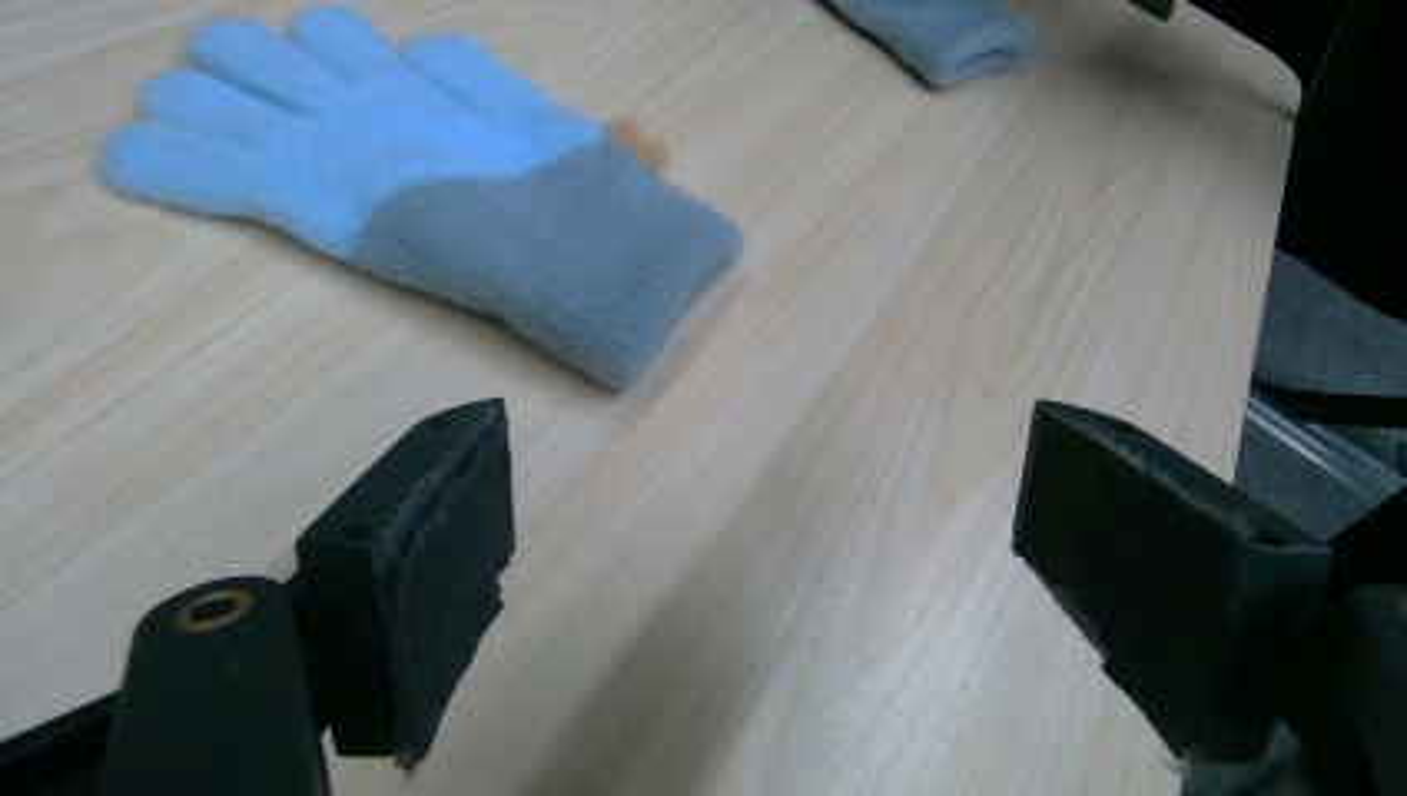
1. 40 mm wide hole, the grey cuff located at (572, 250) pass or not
No.
